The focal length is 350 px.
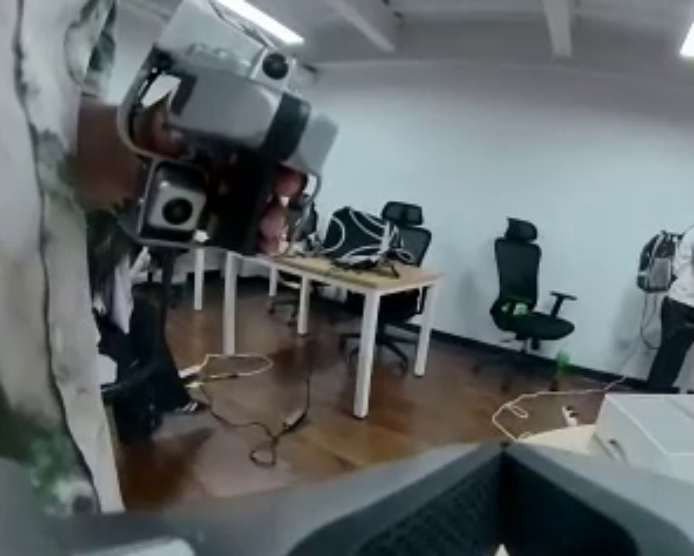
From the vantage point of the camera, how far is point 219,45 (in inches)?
8.06

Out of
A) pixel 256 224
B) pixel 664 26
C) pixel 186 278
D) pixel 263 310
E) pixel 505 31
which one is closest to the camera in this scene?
pixel 256 224

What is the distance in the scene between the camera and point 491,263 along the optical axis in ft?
9.315

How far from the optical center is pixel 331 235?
6.921 feet

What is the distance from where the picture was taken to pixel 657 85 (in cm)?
181.3

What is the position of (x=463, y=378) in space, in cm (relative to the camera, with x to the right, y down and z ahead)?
(79.0, 73.9, 240.9)

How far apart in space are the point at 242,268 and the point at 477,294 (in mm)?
2963

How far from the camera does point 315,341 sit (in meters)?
2.982

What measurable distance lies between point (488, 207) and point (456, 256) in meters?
0.531

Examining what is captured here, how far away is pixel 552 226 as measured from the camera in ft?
8.142

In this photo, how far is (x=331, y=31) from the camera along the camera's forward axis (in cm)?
355.8

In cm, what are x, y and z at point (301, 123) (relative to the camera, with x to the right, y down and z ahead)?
(-2.2, -6.3, 14.8)

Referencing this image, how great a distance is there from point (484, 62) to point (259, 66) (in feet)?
10.491

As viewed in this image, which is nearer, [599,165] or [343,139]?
[599,165]

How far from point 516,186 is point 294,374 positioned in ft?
7.296

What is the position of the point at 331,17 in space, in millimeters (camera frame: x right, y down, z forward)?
(-358, -2621, 3325)

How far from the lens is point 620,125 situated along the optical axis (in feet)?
6.725

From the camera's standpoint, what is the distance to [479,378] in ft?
7.877

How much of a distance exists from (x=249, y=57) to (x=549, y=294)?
278.7cm

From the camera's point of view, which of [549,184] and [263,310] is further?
[263,310]

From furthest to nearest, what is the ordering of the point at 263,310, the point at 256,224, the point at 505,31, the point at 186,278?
the point at 186,278 → the point at 263,310 → the point at 505,31 → the point at 256,224

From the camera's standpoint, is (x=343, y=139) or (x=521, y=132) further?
(x=343, y=139)

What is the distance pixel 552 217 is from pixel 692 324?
140.4 cm
